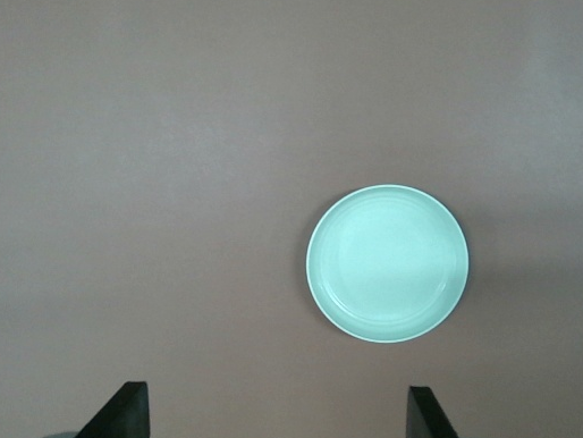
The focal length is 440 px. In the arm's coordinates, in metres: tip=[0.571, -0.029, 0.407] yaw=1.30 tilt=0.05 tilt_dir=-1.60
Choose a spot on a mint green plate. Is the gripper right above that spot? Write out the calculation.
Mint green plate: at (387, 266)
Where the gripper would land: (315, 259)
Gap right in the image ~ 0.092 m
Gap up in the image ~ -0.012 m
Image right, in the arm's axes = (cos(yaw), sin(yaw)) = (cos(1.30), sin(1.30)) = (0.267, 0.964)
Image up, in the arm's axes = (-sin(yaw), cos(yaw)) = (-0.964, 0.267)
Move = gap right * image right + gap up * image up = 0.092 * (0.267, 0.964) + (-0.012) * (-0.964, 0.267) = (0.036, 0.085) m
Goal = tip + move = (0.571, -0.029) + (0.036, 0.085) = (0.607, 0.056) m
Length of the move = sqrt(0.036**2 + 0.085**2) = 0.092 m
Lined up (within 0.02 m)? 0.092 >= 0.02, so no
